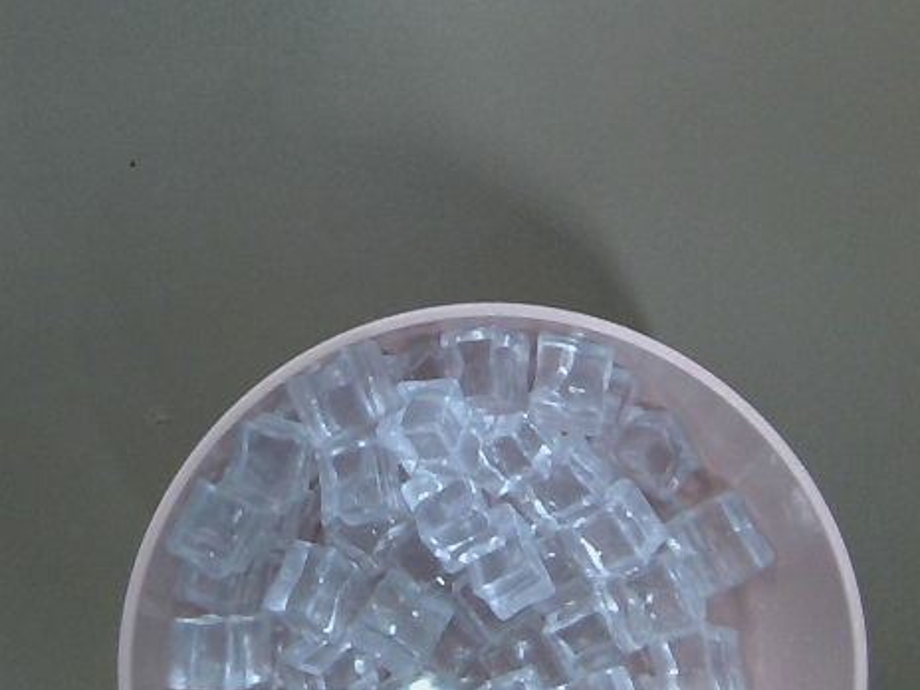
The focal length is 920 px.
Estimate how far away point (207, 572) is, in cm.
25.5
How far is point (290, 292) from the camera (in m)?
0.34
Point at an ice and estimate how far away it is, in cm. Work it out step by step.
Pixel: (223, 655)
Edge pixels: (170, 652), (271, 656)
Size in the image = √((271 − 170)² + (656 − 652)²) = 101 px
Real size ≈ 3.1 cm
Distance = focal length × real size / size in the image = 920 × 3.1 / 101 = 28.2 cm
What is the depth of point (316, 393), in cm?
25.7
